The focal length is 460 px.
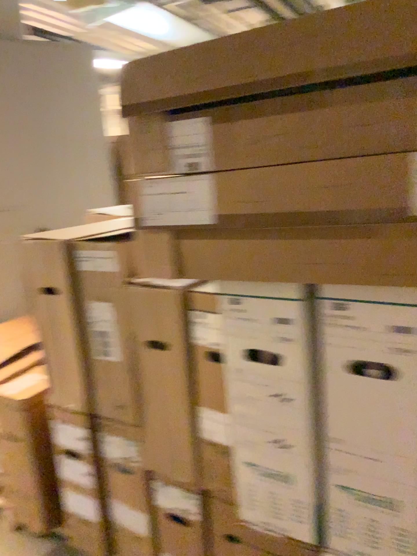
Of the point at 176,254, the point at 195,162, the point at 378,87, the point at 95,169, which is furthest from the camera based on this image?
the point at 95,169

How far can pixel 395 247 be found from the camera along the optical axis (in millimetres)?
746

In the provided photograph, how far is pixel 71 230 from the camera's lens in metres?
1.64

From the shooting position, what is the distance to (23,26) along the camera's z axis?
10.8 feet

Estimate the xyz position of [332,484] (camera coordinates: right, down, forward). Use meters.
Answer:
(0.27, 0.45, 0.98)

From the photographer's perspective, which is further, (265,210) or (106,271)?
(106,271)

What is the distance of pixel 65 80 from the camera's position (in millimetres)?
3520

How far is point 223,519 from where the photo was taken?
4.83ft

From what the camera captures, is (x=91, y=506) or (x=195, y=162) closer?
(x=195, y=162)

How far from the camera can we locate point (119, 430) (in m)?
1.65

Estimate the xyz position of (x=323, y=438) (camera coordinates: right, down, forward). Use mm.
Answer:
(242, 348, 964)

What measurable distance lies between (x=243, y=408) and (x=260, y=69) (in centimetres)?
72

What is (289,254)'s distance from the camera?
0.85m

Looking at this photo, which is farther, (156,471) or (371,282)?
(156,471)

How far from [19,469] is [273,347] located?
161 centimetres

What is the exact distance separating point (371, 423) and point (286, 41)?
0.72 m

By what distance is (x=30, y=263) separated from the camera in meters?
3.24

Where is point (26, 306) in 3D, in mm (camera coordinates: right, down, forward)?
(-1278, 242, 3254)

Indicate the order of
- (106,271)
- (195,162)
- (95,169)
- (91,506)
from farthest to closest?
(95,169) → (91,506) → (106,271) → (195,162)

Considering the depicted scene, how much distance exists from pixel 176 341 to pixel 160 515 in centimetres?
70

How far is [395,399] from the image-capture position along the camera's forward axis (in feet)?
2.87

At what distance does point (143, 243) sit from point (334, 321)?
59cm

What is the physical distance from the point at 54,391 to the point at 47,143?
220cm
